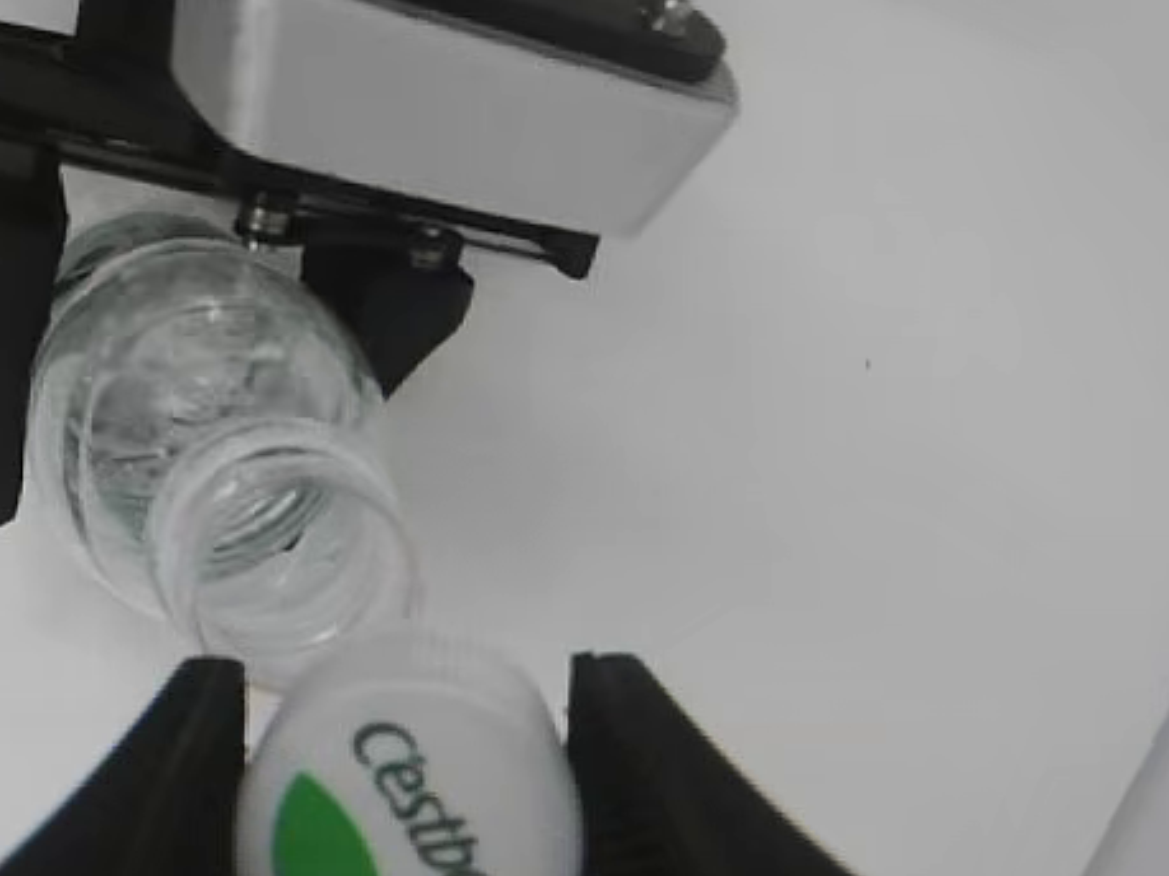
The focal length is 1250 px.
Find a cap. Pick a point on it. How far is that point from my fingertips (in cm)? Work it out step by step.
Where the fingertips would meet: at (411, 755), depth ≈ 12.1 cm
Cap: at (413, 821), depth ≈ 10.3 cm
Forward = object depth - fingertip depth = 10.3 - 12.1 = -1.8 cm
Right of the fingertips ≈ 0.0 cm
Down from the fingertips ≈ 0.2 cm
Total distance = √(forward² + right² + down²) = √((-1.8)² + 0.0² + 0.2²) = 1.8 cm
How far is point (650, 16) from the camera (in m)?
0.166
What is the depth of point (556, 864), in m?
0.105
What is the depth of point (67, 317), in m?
0.209
